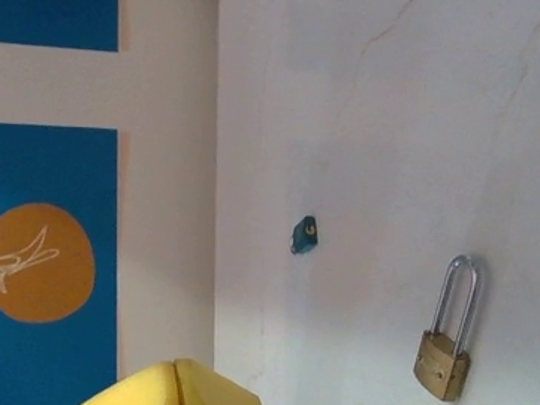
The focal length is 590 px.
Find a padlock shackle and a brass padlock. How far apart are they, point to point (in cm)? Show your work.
Padlock shackle: pixel (462, 262), depth: about 29.7 cm
Brass padlock: pixel (443, 362), depth: about 29.6 cm
Offset in the image plane: about 5.2 cm
Depth offset = 29.7 - 29.6 = 0.1 cm
Total distance = sqrt(offset in the image plane^2 + depth offset^2) = sqrt(5.2^2 + 0.1^2) = 5.2 cm
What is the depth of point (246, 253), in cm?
66.0
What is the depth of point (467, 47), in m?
0.29
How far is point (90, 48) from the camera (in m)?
0.81
